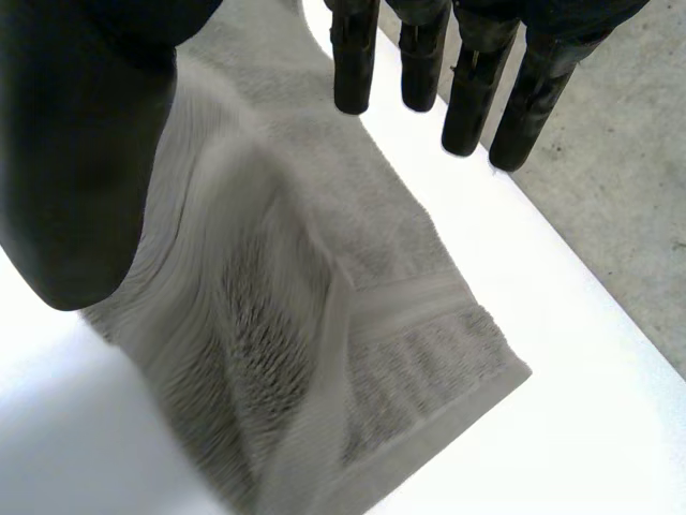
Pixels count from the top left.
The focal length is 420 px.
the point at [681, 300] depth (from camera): 22.2 in
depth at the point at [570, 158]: 23.8 in
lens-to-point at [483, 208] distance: 20.9 in
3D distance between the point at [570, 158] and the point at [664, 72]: 5.5 in
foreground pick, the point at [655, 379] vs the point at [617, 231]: the point at [655, 379]
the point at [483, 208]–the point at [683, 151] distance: 10.4 in
